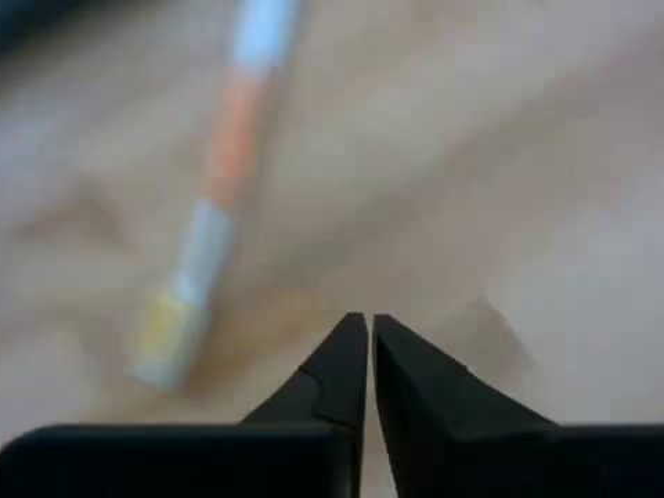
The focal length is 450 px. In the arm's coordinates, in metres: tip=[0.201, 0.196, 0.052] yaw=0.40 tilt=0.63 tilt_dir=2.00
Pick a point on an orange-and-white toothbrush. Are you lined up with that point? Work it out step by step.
Orange-and-white toothbrush: at (213, 197)
Spot straight below the gripper: (359, 345)
Gap right in the picture ≈ -0.051 m
Gap up in the picture ≈ 0.053 m
Picture right, in the arm's axes = (cos(yaw), sin(yaw)) = (cos(0.40), sin(0.40)) = (0.921, 0.389)
Picture up, in the arm's axes = (-sin(yaw), cos(yaw)) = (-0.389, 0.921)
Move = gap right × picture right + gap up × picture up = -0.051 × (0.921, 0.389) + 0.053 × (-0.389, 0.921) = (-0.068, 0.029) m
Goal = tip + move = (0.201, 0.196) + (-0.068, 0.029) = (0.133, 0.225) m
Length of the move = √((-0.068)² + 0.029²) = 0.074 m
Lined up (within 0.02 m)? 0.074 ≥ 0.02, so no
